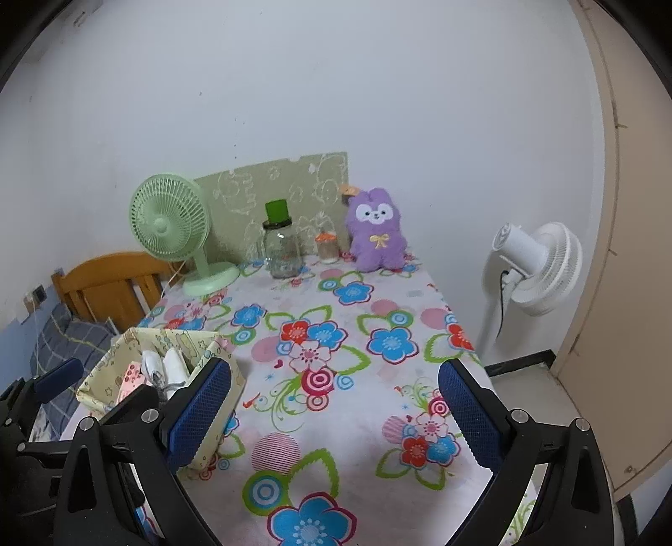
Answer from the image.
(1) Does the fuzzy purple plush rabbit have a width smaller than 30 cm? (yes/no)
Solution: yes
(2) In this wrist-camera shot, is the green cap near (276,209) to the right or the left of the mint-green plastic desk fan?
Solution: right
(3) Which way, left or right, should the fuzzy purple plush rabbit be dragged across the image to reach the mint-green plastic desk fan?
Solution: left
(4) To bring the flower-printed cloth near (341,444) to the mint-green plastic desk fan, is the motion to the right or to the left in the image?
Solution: left
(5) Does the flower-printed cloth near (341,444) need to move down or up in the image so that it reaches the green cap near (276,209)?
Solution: up
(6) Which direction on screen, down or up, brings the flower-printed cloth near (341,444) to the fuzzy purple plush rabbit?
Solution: up
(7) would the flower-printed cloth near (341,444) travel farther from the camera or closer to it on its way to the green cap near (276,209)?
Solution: farther
